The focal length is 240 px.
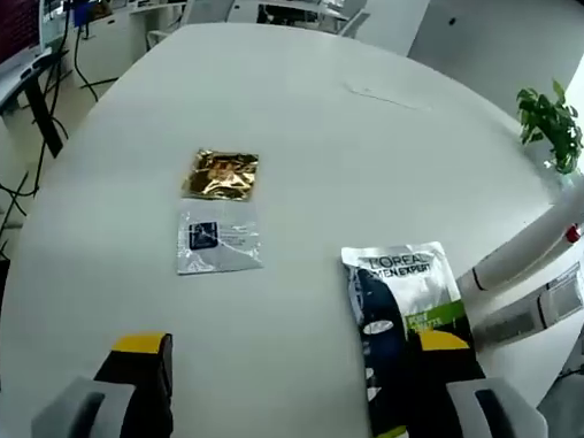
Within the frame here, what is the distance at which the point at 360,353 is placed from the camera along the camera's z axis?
5.84 inches

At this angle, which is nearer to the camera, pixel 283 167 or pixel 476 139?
pixel 283 167

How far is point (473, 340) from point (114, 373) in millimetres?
260

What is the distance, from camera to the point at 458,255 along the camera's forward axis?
215 millimetres

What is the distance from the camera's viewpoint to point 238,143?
24.9 cm

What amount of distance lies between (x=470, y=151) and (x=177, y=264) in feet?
1.701

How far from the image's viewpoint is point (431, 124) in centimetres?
38.8

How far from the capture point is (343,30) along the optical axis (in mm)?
1333

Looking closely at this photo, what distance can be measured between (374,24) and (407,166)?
9.338 ft

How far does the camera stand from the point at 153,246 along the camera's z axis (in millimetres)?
167

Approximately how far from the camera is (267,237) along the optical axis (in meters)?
0.190

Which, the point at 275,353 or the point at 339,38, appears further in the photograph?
the point at 339,38

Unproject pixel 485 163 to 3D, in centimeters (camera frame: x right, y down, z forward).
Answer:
(39.2, -11.3, 36.7)

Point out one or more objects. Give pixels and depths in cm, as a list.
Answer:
- white table (298, 109): 31.0 cm
- silver sachet (216, 239): 18.1 cm
- gold sachet (222, 175): 21.8 cm

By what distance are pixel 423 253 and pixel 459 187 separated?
0.159 metres

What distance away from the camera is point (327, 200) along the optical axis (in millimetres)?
222

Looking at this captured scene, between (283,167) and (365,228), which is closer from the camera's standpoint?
(365,228)

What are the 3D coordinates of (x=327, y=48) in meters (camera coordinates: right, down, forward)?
(0.099, -0.478, 0.557)
